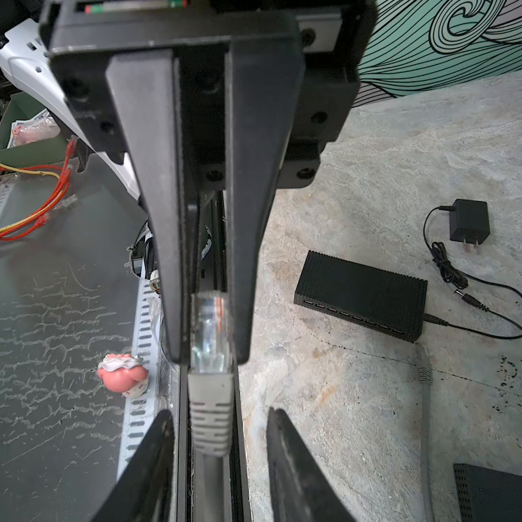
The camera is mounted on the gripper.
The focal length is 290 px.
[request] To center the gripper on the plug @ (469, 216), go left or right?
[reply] Right
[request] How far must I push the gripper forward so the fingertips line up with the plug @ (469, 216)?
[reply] About 0.293 m
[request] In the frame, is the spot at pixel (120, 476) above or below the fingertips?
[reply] Below
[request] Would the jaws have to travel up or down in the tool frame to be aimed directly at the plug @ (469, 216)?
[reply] Down
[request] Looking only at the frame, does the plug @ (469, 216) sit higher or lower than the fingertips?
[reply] Higher
